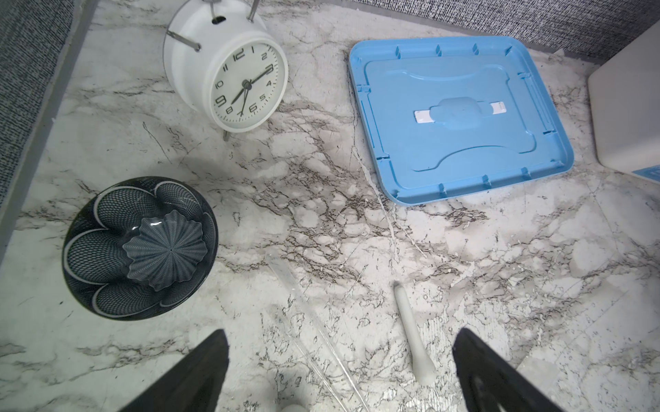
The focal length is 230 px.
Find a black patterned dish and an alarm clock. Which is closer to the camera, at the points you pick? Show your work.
Black patterned dish: at (141, 242), depth: about 23.0 cm
Alarm clock: at (223, 57), depth: about 19.4 cm
Depths: 19.4 < 23.0
Closer to the camera: alarm clock
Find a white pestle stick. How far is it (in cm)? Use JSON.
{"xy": [425, 372], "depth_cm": 24.8}
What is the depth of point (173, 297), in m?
0.20
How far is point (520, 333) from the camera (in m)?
0.30
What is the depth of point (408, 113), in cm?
34.1
